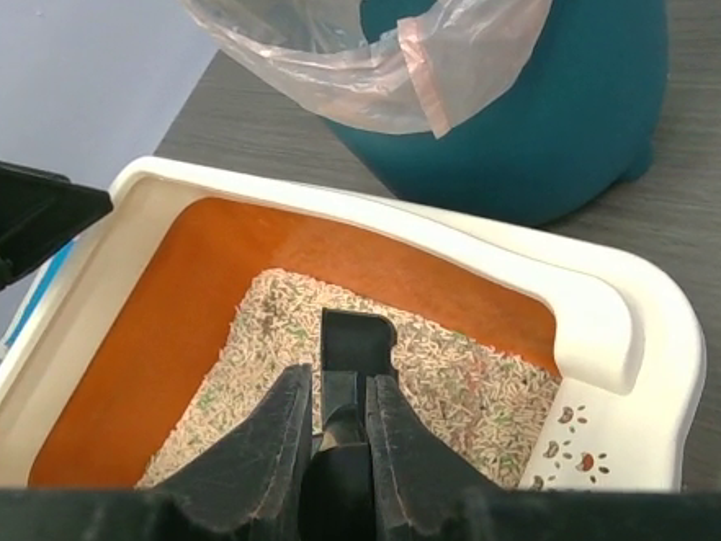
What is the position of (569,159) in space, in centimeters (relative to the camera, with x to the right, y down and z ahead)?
(11.7, -6.2, 36.3)

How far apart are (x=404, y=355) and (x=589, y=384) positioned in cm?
17.9

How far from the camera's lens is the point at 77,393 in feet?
1.431

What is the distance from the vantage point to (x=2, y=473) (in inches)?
15.65

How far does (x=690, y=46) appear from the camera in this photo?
0.454m

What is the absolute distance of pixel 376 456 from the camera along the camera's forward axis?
93mm

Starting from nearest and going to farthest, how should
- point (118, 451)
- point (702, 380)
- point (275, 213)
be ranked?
1. point (702, 380)
2. point (275, 213)
3. point (118, 451)

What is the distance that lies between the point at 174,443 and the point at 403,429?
428mm

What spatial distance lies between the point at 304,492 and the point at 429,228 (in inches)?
8.02

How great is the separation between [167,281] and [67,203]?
0.118 m

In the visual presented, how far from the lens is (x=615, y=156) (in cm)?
38.5

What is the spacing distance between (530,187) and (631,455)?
0.584 ft

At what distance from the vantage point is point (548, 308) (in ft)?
0.926

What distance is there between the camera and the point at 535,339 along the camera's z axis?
0.365m

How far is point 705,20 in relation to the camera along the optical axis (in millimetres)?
457

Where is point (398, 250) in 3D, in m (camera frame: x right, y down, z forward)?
(0.021, -0.010, 0.354)

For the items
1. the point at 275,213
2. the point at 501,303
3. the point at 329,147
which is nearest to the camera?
the point at 501,303

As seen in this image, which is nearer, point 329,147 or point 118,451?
point 118,451

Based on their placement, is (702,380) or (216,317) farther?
(216,317)

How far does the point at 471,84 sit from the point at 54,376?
33.1 centimetres

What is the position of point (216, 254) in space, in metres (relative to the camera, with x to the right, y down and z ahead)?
(-0.112, -0.012, 0.501)

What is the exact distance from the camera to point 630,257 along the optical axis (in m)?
0.281

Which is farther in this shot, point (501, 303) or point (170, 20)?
point (170, 20)
